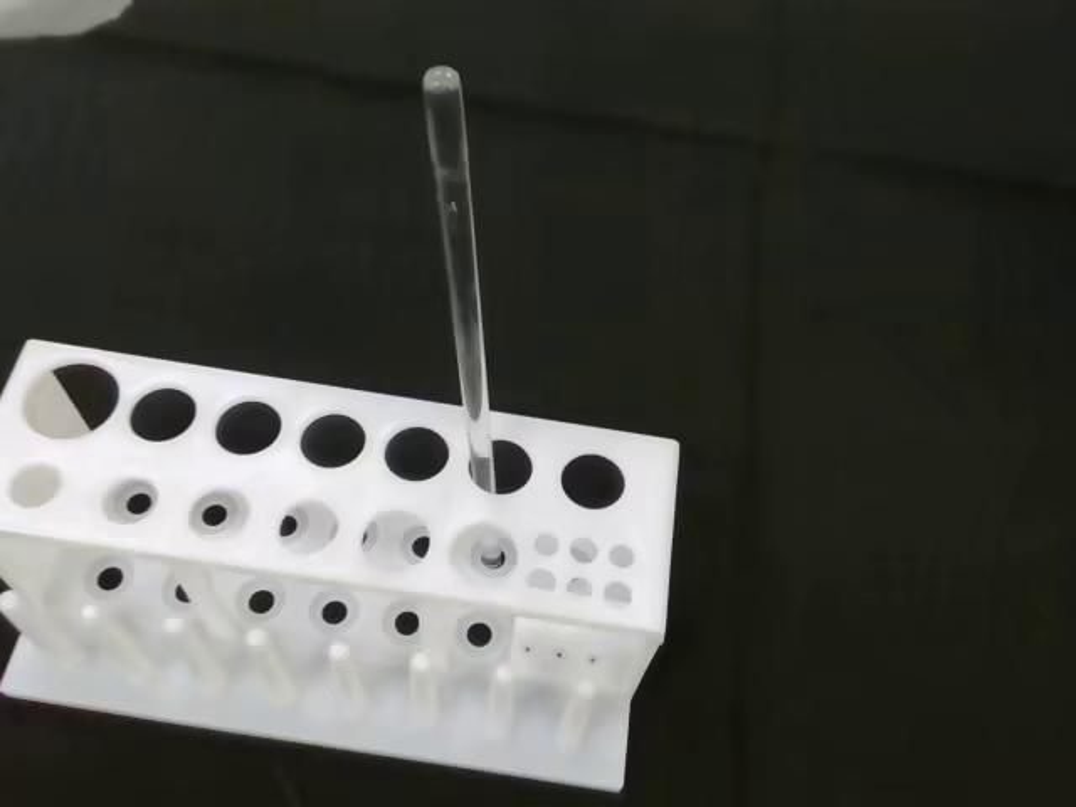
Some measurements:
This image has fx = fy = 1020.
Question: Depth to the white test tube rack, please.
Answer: 32.7 centimetres

